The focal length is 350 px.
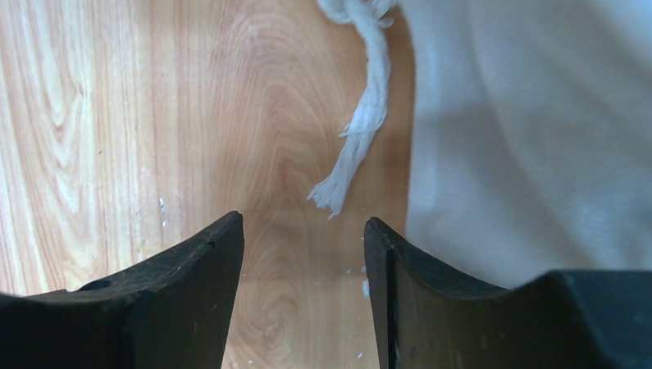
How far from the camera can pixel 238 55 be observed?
143mm

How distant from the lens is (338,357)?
0.603 ft

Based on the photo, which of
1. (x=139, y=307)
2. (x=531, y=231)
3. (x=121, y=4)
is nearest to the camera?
(x=139, y=307)

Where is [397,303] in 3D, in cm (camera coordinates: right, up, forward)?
(1.8, -3.0, 8.8)

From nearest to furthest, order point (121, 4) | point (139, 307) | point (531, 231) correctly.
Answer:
point (139, 307)
point (121, 4)
point (531, 231)

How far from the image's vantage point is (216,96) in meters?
0.145

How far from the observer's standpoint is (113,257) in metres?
0.153

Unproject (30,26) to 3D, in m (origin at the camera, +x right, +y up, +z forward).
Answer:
(-0.113, 0.060, 0.129)

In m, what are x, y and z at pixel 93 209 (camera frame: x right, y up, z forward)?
(-0.100, -0.011, 0.148)

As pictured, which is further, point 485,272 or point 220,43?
point 485,272

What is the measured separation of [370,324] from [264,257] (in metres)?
0.066

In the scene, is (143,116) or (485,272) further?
(485,272)

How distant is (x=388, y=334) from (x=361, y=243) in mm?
72

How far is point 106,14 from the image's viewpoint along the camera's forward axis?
132 mm

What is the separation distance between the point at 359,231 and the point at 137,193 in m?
0.101

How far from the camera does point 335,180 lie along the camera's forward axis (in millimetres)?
162

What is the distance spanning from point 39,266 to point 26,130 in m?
0.059

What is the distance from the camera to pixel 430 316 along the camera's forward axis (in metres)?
0.064

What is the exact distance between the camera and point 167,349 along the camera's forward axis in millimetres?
74

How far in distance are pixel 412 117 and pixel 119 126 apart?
0.414 feet

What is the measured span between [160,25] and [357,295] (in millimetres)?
150

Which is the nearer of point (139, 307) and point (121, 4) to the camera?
point (139, 307)

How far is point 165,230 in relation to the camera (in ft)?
0.507
